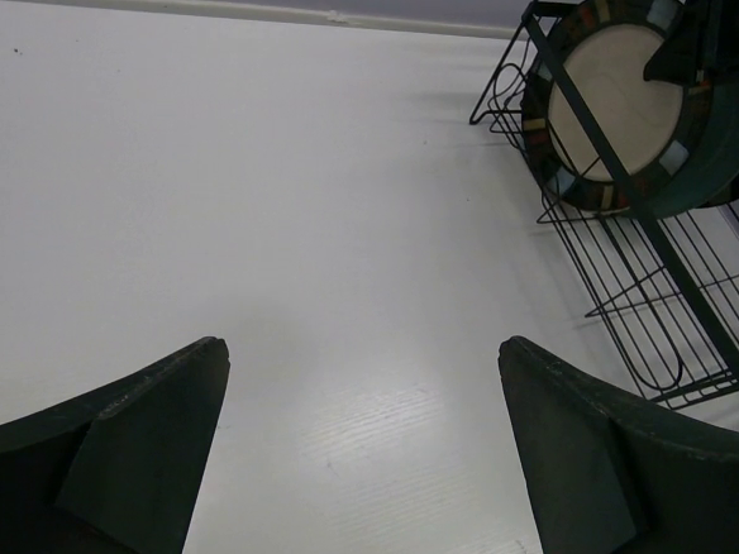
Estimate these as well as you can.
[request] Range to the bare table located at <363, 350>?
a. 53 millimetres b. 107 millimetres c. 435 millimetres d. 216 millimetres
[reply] c
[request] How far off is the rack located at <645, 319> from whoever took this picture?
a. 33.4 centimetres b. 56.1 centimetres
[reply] b
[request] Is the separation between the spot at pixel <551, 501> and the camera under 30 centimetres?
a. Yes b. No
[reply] a
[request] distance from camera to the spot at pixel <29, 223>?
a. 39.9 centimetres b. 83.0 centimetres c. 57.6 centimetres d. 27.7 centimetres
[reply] a
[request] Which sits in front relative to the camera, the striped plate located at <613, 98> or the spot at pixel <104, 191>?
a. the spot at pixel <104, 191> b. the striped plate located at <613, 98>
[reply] a
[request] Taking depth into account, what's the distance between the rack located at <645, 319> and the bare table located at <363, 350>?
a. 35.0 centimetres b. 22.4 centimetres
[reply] a
